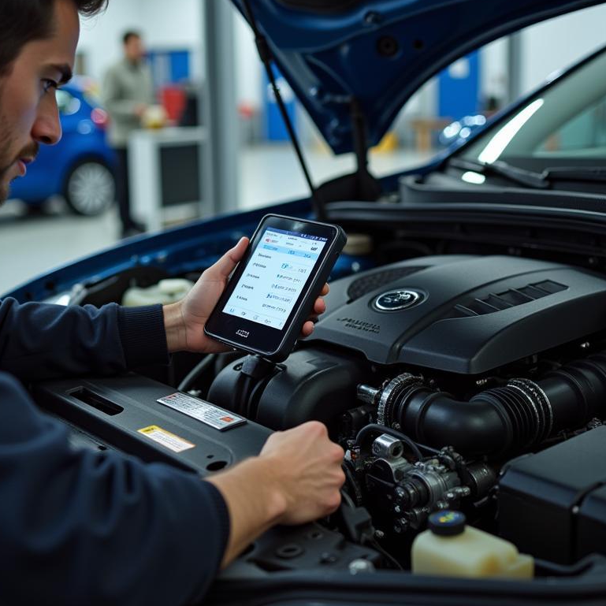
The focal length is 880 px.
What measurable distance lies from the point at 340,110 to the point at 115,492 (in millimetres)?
1680

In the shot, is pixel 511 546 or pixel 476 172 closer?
pixel 511 546

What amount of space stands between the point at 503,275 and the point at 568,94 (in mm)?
1006

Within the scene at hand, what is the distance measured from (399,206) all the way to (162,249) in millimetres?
664

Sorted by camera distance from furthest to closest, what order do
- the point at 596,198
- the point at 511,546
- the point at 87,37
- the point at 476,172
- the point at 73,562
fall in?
the point at 87,37
the point at 476,172
the point at 596,198
the point at 511,546
the point at 73,562

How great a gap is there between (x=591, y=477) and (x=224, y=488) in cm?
47

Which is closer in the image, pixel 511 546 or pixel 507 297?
pixel 511 546

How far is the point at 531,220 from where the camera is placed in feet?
5.83

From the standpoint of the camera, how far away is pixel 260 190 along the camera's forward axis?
10381 millimetres

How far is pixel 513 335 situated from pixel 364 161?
1.07 m

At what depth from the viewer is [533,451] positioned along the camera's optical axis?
1447mm

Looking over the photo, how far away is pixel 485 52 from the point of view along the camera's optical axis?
14684 millimetres

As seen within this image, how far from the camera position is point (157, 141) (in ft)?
23.4

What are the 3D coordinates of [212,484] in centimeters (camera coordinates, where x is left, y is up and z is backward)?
(10, -20, -98)

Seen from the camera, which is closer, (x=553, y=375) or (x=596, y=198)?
(x=553, y=375)

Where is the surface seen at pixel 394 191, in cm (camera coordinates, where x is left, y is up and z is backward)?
(-27, 33, -264)

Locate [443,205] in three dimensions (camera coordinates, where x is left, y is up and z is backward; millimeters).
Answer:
(-312, 217, -1965)

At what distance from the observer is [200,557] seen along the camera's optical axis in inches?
36.0

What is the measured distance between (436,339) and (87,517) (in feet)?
2.39

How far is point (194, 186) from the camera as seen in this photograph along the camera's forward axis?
7.56m

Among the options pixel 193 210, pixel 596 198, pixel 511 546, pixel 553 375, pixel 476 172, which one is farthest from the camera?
pixel 193 210

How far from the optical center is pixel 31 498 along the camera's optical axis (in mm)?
851

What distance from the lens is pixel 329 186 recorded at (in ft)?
7.60
